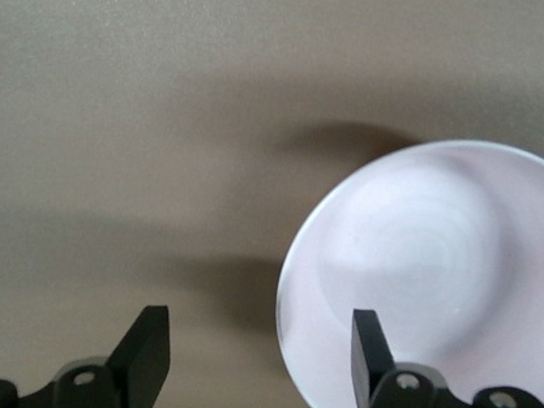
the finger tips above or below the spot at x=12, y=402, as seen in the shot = above
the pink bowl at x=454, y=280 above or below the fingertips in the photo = above
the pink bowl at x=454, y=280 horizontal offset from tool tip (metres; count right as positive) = 0.078
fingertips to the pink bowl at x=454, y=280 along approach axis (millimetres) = 47
